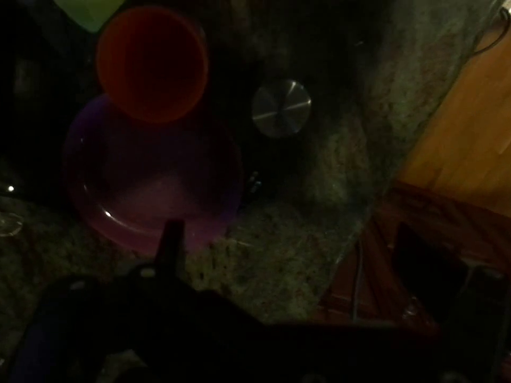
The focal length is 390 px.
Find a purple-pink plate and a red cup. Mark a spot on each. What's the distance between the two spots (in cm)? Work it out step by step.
Purple-pink plate: pixel (151, 174), depth ≈ 42.5 cm
Red cup: pixel (151, 49), depth ≈ 29.4 cm
Gap across the image ≈ 9.1 cm
Depth gap = 42.5 - 29.4 = 13.1 cm
Total distance = √(gap across the image² + depth gap²) = √(9.1² + 13.1²) = 16.0 cm
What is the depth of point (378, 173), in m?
0.404
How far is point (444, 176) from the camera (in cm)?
140.6
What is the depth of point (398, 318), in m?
0.891
